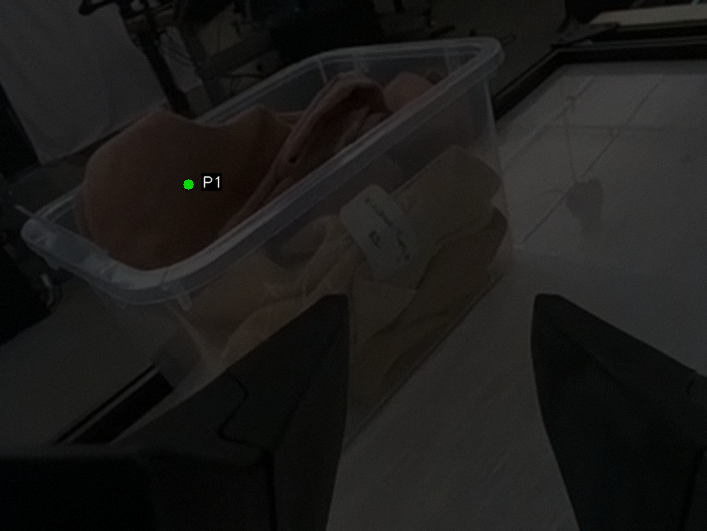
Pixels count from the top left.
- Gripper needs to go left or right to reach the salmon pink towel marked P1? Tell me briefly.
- The answer is left.
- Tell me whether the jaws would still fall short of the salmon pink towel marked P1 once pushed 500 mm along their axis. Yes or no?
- no
